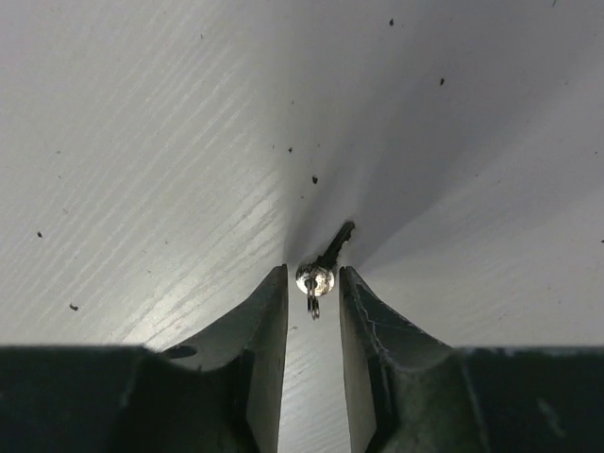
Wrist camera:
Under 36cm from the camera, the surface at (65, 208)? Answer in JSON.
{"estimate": true}
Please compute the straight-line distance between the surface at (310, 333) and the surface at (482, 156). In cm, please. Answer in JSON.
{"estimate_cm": 9.6}
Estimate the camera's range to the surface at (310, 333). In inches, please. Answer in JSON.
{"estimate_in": 6.7}
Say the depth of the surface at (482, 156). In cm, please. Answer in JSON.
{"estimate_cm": 12.8}
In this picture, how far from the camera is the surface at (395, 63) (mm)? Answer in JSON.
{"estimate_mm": 119}
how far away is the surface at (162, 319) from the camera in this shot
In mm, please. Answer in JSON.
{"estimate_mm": 176}
